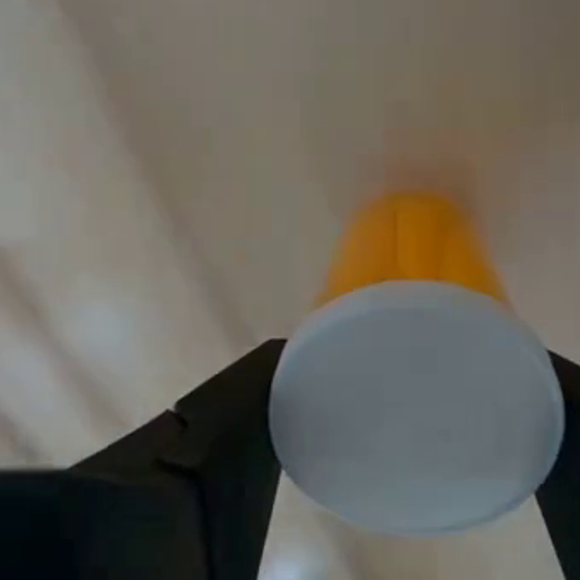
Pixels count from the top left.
Prompt: I need the width of the white cap. Give it in metres. No need to be exact. Tell me briefly.
Response: 0.04 m

